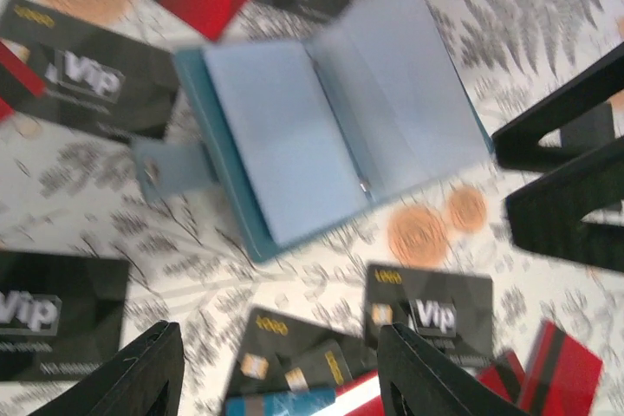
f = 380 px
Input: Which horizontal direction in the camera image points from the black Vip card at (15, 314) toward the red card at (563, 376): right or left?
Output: right
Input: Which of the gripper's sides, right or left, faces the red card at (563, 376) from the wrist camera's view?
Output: right
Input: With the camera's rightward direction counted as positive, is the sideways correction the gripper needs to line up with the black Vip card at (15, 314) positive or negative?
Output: negative
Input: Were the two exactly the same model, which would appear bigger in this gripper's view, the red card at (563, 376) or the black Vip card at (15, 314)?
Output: the black Vip card
